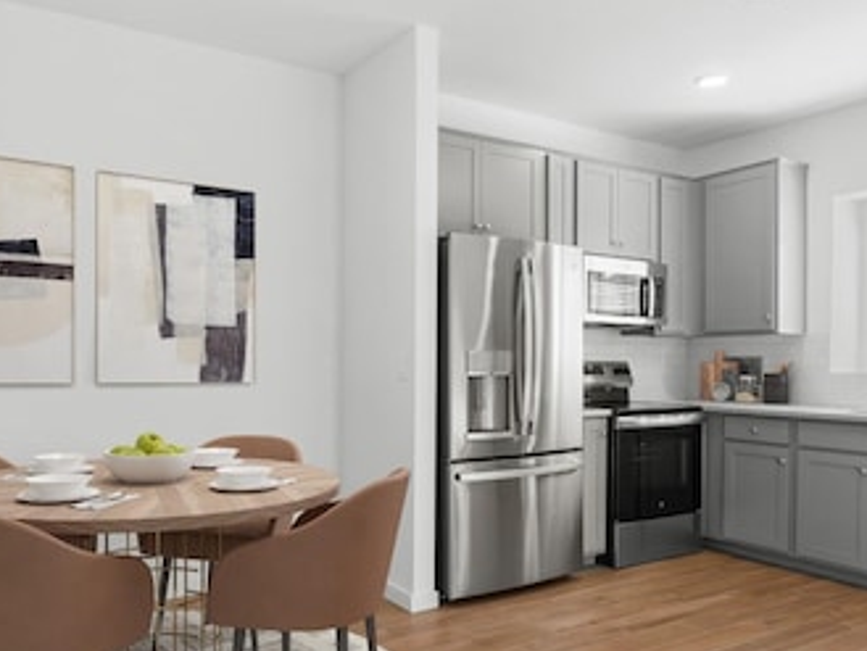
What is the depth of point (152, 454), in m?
2.600
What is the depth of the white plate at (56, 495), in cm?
224.8
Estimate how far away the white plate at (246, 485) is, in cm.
250.2
